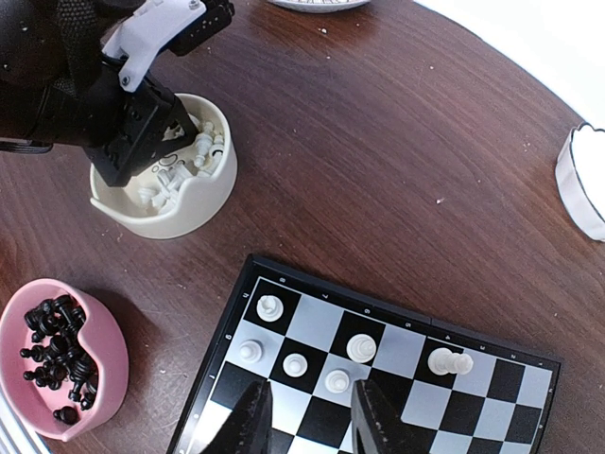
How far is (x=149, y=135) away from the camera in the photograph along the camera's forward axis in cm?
17.4

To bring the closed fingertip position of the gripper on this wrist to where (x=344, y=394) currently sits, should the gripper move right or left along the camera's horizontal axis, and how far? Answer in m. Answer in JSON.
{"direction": "right", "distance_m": 0.023}

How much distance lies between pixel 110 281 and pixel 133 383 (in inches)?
3.44

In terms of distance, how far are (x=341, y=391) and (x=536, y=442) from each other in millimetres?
180

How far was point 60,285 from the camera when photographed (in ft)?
0.631

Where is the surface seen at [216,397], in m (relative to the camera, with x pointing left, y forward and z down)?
(0.062, 0.191, 0.118)

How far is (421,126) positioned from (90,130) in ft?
0.929

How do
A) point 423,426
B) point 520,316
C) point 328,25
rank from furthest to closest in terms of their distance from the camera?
point 328,25
point 520,316
point 423,426

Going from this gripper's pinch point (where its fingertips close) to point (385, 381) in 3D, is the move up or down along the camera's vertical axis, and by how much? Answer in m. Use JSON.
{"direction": "down", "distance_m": 0.053}

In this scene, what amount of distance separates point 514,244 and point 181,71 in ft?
1.291

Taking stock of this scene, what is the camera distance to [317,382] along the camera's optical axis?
197 mm

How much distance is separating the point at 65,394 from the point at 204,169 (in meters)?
0.228

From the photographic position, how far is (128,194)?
0.251m

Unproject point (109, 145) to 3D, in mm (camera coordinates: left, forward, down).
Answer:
(128, 176, -51)

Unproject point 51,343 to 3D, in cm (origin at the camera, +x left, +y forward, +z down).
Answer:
(20.4, 18.7, 9.5)

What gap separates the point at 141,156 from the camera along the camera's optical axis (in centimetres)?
18.5

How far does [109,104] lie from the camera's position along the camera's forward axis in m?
0.157

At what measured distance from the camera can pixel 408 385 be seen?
19.6 centimetres

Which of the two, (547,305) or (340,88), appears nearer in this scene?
(547,305)

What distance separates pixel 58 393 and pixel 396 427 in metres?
0.277

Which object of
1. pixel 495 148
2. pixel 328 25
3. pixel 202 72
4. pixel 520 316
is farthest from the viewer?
pixel 328 25

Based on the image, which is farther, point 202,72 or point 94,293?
point 202,72

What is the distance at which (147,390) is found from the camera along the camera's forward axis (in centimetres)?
20.4

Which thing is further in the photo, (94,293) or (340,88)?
(340,88)

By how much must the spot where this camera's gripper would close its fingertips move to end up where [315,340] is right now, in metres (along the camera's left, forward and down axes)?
(-0.004, 0.116, 0.024)

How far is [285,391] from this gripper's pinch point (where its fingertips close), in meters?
0.118

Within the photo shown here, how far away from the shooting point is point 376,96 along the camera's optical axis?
1.011 feet
